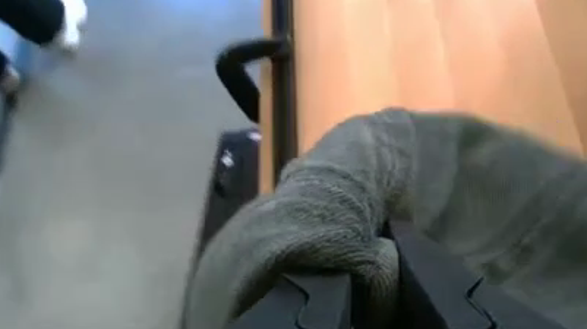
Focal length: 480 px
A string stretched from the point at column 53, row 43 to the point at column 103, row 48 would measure 0.18 m.
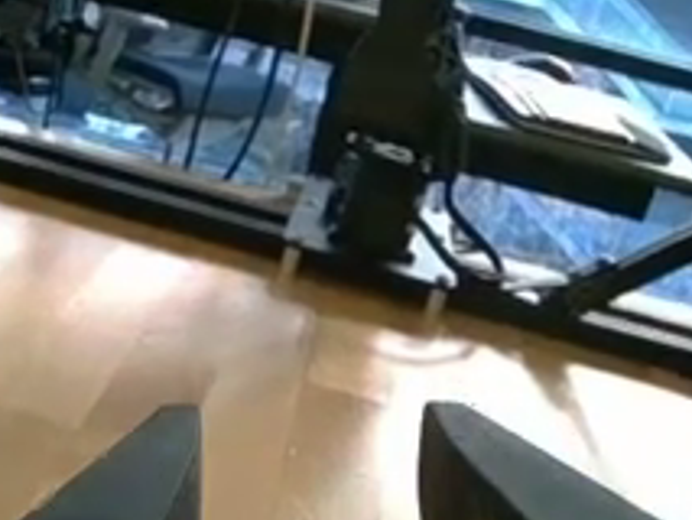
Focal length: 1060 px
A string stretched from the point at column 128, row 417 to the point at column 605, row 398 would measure 0.35 m.
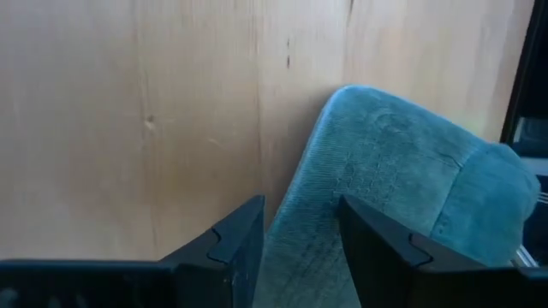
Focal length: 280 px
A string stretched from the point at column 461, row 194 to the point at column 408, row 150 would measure 0.04 m.
